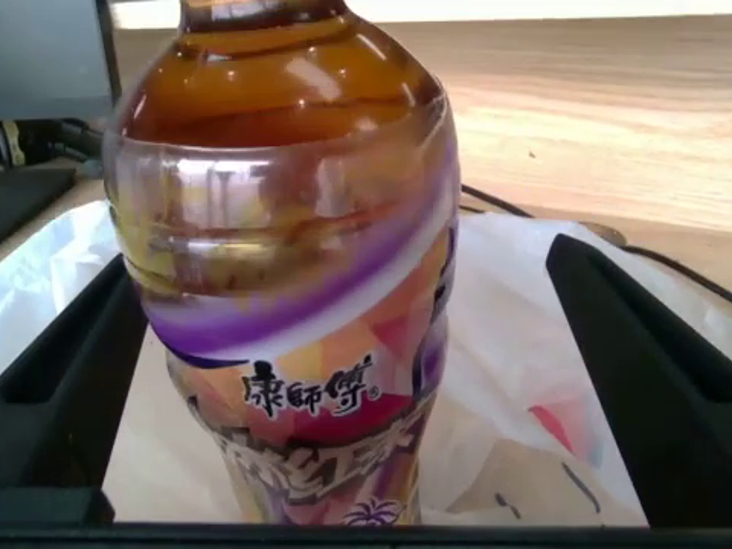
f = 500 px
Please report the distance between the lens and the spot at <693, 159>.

384 mm

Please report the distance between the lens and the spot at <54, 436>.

68 mm

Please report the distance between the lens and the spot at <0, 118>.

382 mm

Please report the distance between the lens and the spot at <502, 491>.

193 mm

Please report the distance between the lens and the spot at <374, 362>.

86 mm

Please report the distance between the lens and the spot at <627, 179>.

407 mm

